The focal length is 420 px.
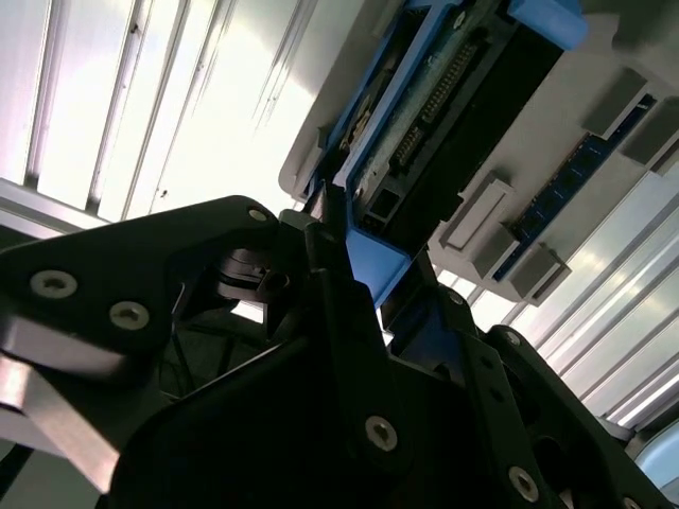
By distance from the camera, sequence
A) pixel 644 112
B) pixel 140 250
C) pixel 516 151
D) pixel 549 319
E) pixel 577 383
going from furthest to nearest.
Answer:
pixel 577 383 → pixel 549 319 → pixel 516 151 → pixel 644 112 → pixel 140 250

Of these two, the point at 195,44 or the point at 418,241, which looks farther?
the point at 195,44

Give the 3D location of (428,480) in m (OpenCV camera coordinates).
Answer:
(0.014, 0.036, 0.067)

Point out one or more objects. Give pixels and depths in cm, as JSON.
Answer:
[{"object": "disk", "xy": [446, 97], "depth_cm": 10.6}]

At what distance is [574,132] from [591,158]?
21mm

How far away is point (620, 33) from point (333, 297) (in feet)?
0.363

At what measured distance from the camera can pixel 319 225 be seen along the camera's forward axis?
0.121 metres

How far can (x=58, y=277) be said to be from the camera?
0.065m

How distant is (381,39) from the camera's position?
0.752 feet

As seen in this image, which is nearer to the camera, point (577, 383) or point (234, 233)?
point (234, 233)

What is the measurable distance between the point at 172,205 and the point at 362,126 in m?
0.165

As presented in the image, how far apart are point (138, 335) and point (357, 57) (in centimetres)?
21.8

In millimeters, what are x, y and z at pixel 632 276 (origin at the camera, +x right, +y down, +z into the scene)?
(226, 18, 319)

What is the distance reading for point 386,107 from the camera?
0.134 metres

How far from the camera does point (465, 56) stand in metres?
0.101

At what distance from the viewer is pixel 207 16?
229 millimetres

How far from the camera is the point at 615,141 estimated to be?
0.234 m

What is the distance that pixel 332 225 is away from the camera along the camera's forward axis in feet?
0.404
